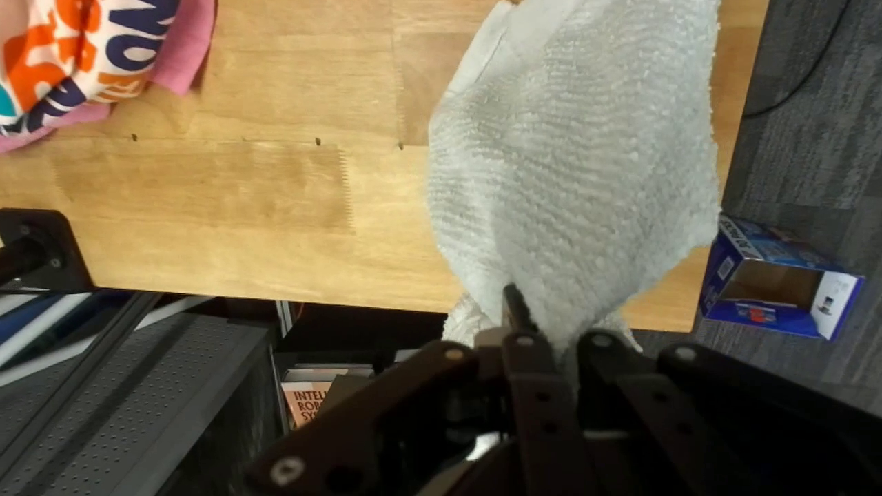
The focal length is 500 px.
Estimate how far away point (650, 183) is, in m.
0.143
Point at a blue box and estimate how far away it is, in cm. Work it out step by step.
Location: (776, 288)
Edges: (770, 329), (794, 237)
Apparent size = √((794 - 770)² + (329 - 237)²) = 95 px
True size ≈ 29.2 cm
Distance = focal length × true size / apparent size = 500 × 29.2 / 95 = 153.7 cm
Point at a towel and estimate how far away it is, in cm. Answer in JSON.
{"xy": [574, 184], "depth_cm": 14.8}
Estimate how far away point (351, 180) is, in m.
0.401
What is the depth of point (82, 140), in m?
0.426
